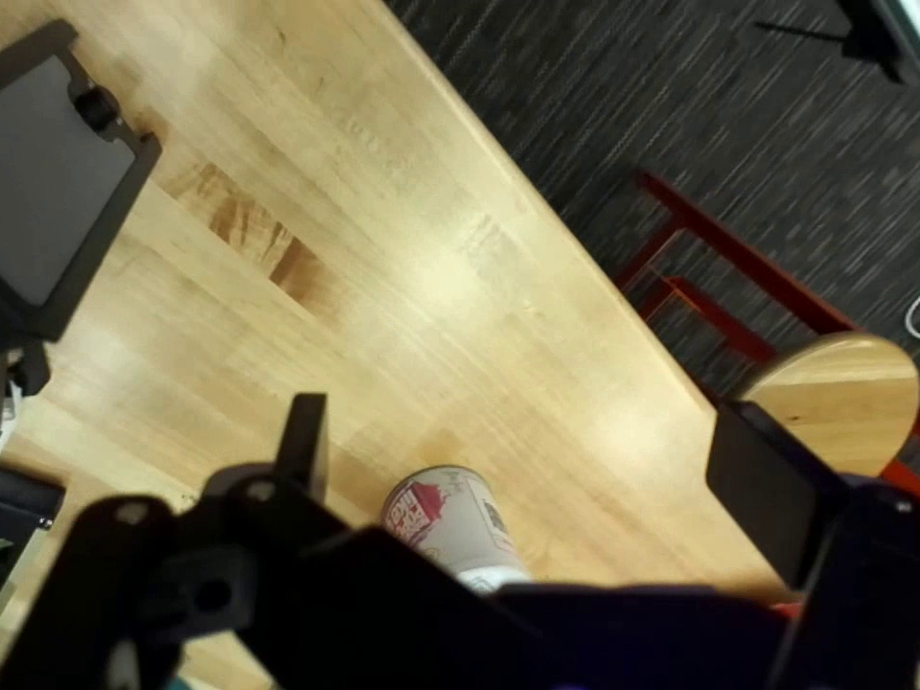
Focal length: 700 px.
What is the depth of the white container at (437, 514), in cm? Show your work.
Real size ≈ 9.2 cm
Edge pixels: (402, 481), (524, 567)
Apparent size = √((524 - 402)² + (567 - 481)²) = 149 px
Depth = focal length · real size / apparent size = 700 · 9.2 / 149 = 43.2 cm
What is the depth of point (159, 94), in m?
0.321
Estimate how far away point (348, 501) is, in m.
0.446
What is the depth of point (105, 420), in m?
0.386
